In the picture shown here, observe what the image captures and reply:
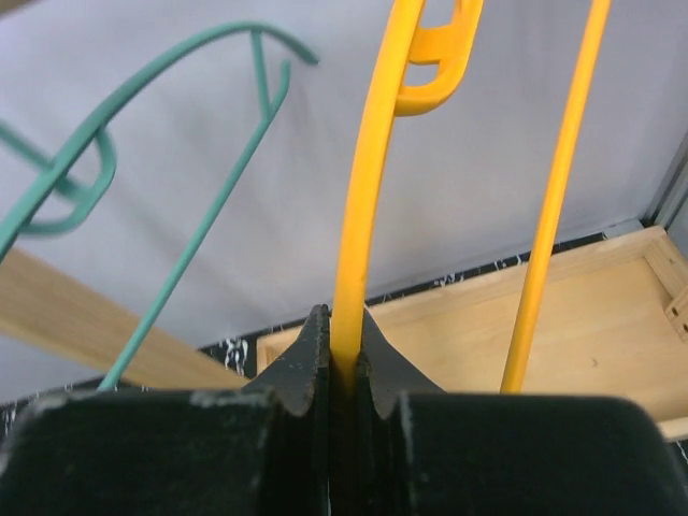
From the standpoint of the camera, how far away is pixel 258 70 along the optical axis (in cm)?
28.8

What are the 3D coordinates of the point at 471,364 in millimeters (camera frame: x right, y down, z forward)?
(165, 137, 562)

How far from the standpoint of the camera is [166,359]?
1.162 ft

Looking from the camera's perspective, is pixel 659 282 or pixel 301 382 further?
pixel 659 282

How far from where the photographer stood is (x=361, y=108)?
382 mm

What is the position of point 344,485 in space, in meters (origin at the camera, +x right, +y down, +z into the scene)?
(-0.001, 0.049, 0.092)

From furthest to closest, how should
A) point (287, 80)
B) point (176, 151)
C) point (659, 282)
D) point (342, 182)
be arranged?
point (659, 282), point (342, 182), point (176, 151), point (287, 80)

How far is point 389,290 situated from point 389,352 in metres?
0.560

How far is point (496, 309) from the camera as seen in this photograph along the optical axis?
0.592 m

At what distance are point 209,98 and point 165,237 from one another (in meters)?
0.190

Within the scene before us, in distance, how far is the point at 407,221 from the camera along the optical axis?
532 mm

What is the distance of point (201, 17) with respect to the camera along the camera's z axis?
0.297m

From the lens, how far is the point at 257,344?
61.9 centimetres

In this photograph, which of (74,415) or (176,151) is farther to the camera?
(176,151)

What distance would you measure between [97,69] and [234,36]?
0.107 m

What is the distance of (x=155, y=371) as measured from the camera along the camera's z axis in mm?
337

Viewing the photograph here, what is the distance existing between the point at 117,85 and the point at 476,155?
1.139 ft
